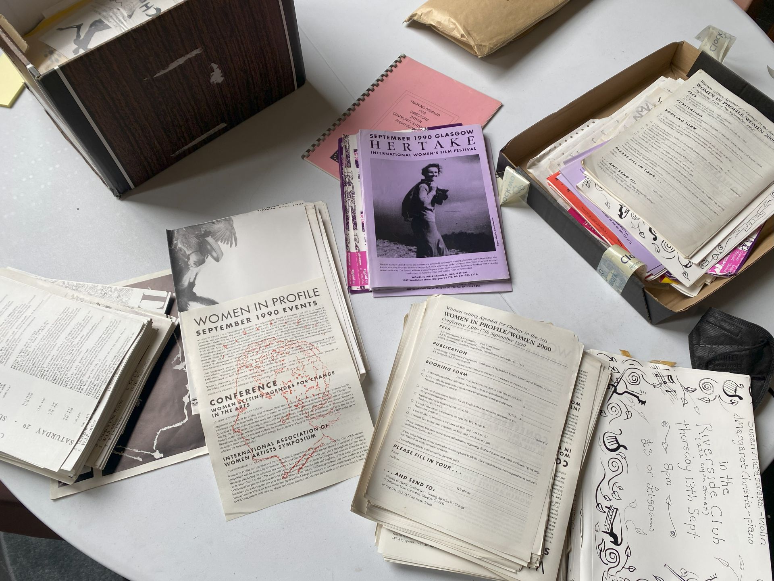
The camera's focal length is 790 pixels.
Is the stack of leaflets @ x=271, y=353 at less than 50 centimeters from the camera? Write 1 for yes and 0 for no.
0
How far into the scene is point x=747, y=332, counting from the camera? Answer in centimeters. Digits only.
109.0
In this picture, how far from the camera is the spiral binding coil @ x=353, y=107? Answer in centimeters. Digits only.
131.8
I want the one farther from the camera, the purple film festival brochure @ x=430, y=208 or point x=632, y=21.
point x=632, y=21
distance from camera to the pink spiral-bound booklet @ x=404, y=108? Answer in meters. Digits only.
1.317
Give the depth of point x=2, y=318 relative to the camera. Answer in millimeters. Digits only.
1076
